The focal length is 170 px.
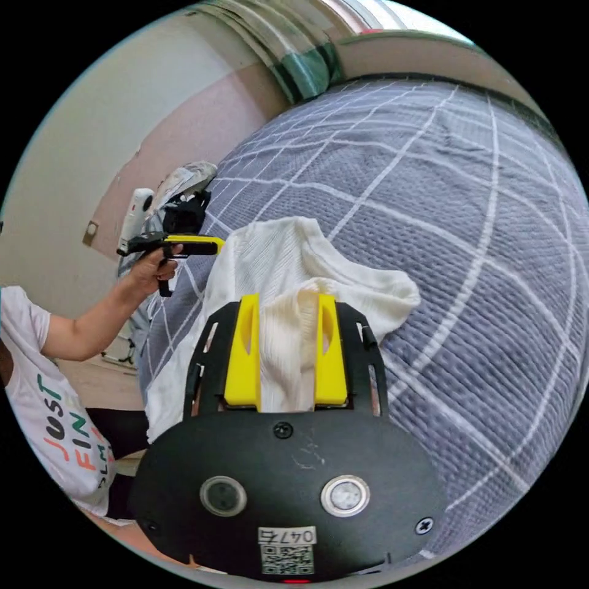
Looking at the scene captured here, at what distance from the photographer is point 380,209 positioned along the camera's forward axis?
201mm

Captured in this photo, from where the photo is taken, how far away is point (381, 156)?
0.739 feet

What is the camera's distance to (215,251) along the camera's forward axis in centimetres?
28.2

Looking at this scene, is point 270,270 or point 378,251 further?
point 270,270

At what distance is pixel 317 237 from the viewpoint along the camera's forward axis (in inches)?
8.84

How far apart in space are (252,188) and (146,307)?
20.09 inches

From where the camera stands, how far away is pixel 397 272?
0.161m

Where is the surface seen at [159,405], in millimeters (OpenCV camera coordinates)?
(-327, 258, 282)

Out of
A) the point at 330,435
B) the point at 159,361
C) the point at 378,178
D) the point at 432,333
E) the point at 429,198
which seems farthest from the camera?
the point at 159,361

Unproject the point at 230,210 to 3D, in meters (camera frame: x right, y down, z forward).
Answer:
(-0.172, -0.228, 0.398)

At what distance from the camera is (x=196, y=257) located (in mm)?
406

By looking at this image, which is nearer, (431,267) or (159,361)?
(431,267)

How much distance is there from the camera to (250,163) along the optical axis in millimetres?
499

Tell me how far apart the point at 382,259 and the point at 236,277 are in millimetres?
209

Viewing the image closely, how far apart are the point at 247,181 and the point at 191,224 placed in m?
0.210

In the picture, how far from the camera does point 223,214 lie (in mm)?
411

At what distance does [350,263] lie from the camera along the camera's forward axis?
0.641 feet

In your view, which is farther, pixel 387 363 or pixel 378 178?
pixel 378 178

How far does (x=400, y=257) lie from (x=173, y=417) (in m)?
0.472

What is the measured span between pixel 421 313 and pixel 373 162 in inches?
10.61

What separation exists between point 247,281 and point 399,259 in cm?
20.6

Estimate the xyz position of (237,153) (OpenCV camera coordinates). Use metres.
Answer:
(-0.325, -0.796, 0.718)

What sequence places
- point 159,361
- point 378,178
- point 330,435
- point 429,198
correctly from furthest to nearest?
point 159,361
point 378,178
point 429,198
point 330,435
